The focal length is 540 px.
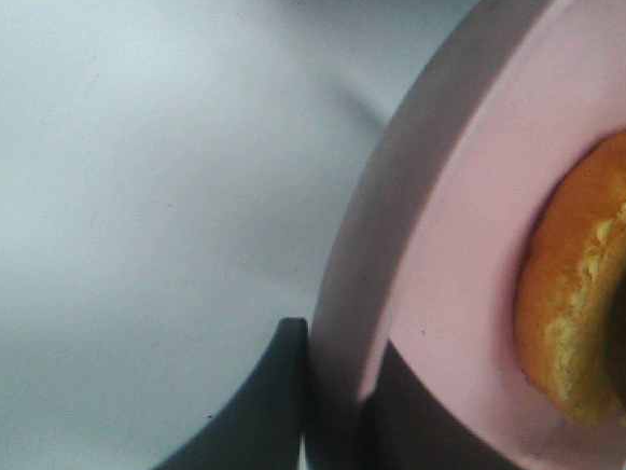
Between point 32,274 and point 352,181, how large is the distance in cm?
16.3

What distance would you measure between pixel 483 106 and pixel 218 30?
0.175 m

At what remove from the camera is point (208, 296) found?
0.255 meters

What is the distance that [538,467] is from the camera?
0.186 m

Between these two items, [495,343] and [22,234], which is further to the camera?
[22,234]

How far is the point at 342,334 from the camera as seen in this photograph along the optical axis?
8.7cm

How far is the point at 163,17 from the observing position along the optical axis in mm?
209

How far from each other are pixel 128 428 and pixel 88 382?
0.033 meters

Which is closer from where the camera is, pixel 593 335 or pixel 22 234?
pixel 593 335

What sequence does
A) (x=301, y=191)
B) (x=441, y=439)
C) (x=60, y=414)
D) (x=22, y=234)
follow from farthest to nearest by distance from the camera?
1. (x=301, y=191)
2. (x=60, y=414)
3. (x=22, y=234)
4. (x=441, y=439)

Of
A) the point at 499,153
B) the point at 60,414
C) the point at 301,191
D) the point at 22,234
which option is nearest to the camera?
the point at 499,153

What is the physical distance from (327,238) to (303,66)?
0.304 feet

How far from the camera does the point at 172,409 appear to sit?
0.258 m

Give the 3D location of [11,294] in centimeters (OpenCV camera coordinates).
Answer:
(-10.9, 2.1, 20.0)

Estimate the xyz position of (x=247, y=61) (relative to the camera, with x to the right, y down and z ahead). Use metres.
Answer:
(-0.029, -0.077, 0.236)

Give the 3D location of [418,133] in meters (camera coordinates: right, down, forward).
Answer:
(0.016, -0.016, 0.083)

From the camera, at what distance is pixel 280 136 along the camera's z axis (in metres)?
0.258

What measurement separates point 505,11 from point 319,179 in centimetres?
19.8

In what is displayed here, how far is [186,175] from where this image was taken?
231 mm

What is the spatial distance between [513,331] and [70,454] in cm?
18.6

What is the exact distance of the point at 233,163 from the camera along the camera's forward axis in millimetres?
244

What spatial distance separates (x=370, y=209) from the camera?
3.39 inches

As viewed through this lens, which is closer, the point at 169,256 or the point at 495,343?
the point at 495,343
